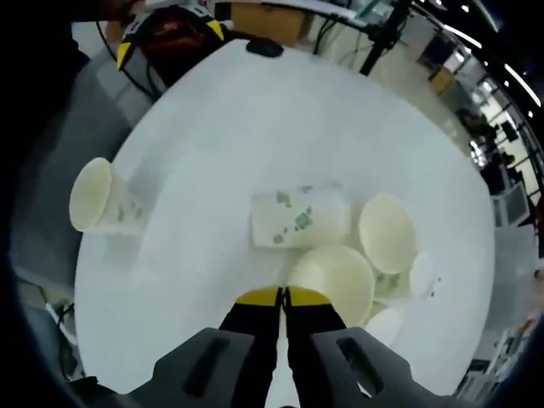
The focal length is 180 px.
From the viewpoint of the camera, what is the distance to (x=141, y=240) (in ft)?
0.57

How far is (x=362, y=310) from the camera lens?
0.11m

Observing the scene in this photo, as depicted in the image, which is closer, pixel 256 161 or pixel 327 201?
pixel 327 201

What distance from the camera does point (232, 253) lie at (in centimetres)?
19.0

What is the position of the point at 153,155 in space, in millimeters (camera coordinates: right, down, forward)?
(-185, -75, 208)

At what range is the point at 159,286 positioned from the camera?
16.3 centimetres

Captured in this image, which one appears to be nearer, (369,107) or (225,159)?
(225,159)

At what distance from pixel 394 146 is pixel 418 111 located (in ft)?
0.94

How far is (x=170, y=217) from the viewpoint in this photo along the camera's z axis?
0.621ft

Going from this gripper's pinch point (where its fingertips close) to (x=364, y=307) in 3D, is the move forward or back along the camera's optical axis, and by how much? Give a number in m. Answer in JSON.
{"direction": "back", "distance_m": 0.021}

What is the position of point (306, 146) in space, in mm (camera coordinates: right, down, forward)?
(37, -87, 249)

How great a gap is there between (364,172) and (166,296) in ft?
1.05

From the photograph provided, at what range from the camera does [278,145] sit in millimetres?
242

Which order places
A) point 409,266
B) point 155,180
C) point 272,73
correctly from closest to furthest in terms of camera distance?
point 409,266, point 155,180, point 272,73

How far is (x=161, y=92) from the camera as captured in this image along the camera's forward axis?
24.6cm

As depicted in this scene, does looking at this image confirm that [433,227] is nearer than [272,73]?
Yes

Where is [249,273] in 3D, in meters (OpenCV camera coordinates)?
(-0.034, 0.073, 0.187)

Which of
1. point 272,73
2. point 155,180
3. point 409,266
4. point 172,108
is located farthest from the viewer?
point 272,73

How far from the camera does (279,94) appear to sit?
0.910ft

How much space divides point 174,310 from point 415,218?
381 mm

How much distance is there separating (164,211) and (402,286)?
0.27 metres

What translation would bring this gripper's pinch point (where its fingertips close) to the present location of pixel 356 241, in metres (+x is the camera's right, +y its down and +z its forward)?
(0.051, -0.027, 0.009)

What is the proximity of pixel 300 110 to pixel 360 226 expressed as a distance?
22.5cm

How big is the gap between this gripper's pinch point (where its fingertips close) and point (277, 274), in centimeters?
6.8

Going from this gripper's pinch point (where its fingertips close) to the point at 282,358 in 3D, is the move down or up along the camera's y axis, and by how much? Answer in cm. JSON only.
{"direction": "down", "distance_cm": 12.5}

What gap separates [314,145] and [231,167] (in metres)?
0.12

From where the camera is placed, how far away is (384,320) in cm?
11.0
